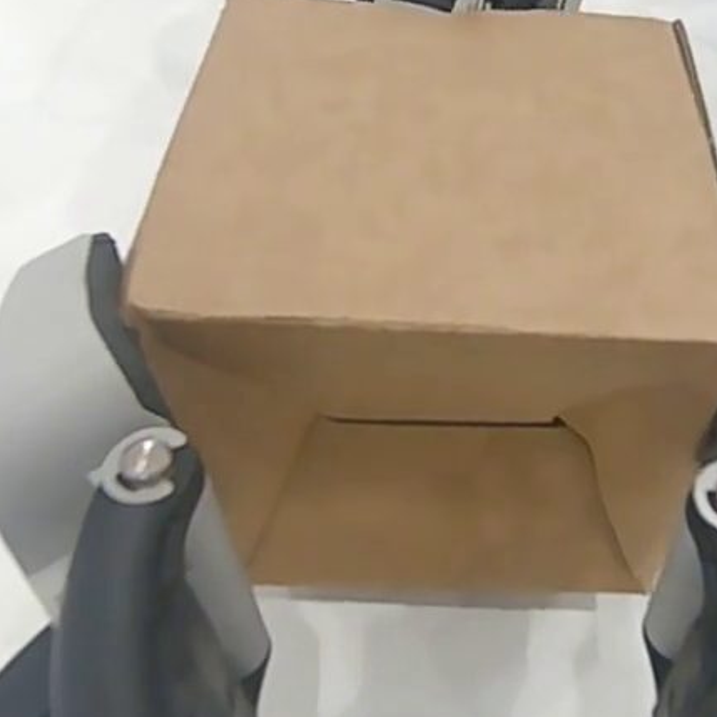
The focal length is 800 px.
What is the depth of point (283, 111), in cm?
11.7
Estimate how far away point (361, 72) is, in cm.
12.3
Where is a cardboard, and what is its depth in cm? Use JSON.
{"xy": [442, 300], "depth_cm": 9.5}
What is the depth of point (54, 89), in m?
0.250
